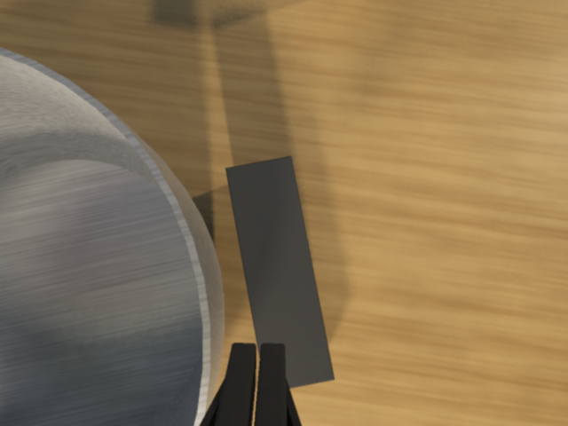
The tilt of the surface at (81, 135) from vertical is 14°.
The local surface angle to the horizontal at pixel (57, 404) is 0°.
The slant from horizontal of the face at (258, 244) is 0°.
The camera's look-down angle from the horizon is 86°.
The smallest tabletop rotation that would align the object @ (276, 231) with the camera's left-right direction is 79°.
